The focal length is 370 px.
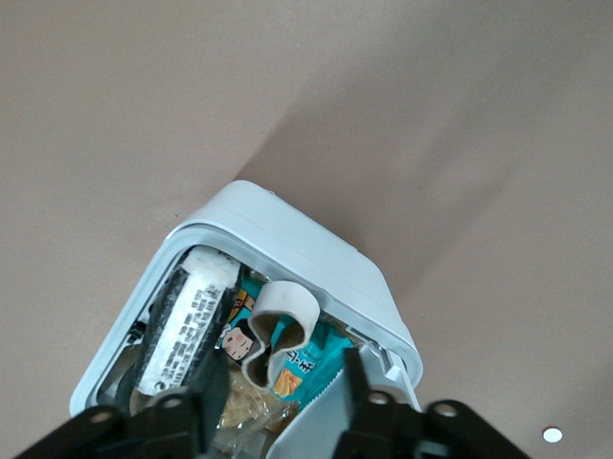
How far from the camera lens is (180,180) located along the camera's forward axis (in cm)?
27.6

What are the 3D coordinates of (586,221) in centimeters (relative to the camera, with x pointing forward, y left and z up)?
(28.7, -21.7, 0.8)

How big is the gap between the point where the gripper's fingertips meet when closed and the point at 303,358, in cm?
3.8

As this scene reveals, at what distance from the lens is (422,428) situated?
106 millimetres

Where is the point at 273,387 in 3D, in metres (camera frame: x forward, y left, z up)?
(0.204, 0.019, -0.087)

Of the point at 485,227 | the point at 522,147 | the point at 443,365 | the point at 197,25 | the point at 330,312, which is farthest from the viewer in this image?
the point at 443,365

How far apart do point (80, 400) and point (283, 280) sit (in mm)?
128

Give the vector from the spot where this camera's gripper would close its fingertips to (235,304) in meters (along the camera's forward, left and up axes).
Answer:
(0.019, 0.025, 0.023)

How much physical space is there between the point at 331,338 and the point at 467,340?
0.18 m

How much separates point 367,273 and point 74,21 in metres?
0.26

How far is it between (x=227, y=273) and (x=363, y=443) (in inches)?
3.80

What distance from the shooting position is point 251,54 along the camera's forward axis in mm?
247

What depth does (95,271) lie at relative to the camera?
30.3 centimetres

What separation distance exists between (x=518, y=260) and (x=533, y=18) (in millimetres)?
175

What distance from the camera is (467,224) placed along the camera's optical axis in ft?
0.94

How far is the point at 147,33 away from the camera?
243 millimetres

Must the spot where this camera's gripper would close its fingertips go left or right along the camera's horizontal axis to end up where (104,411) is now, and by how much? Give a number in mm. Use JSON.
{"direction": "left", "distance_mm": 49}

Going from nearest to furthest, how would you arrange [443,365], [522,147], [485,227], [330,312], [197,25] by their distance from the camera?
[330,312]
[197,25]
[522,147]
[485,227]
[443,365]

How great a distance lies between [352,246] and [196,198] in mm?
126

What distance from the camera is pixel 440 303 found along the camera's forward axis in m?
0.31

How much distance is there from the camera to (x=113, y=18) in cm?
24.0

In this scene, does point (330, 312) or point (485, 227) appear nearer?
point (330, 312)

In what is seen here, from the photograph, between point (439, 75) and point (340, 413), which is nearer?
point (340, 413)

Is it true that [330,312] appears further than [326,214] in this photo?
No

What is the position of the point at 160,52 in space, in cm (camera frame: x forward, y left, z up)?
(24.7, 10.0, 12.0)

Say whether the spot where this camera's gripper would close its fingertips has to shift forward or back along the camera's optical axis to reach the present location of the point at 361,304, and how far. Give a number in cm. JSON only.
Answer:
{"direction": "forward", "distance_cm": 2.4}

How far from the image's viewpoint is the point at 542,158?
10.64 inches
